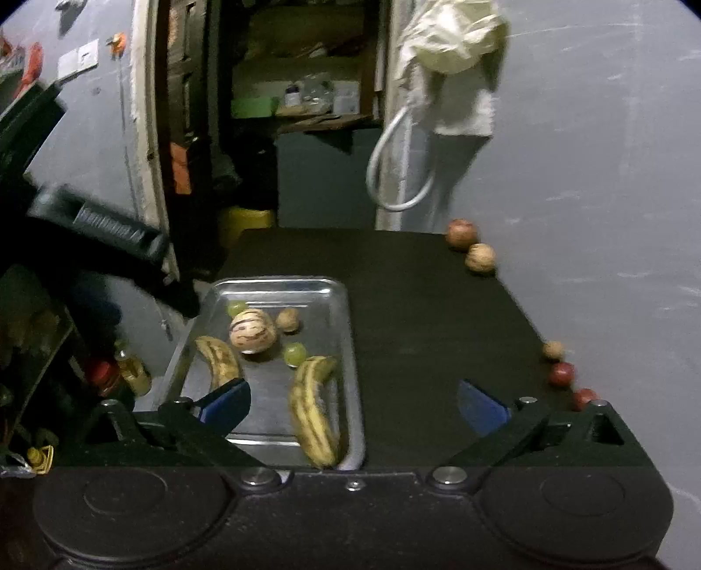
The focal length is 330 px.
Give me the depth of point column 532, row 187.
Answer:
42.2 cm
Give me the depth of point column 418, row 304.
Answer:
46.1 cm
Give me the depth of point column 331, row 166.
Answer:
116.9 cm
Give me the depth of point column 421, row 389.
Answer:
33.6 cm
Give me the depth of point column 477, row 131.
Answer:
54.1 cm
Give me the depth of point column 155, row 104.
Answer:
69.5 cm
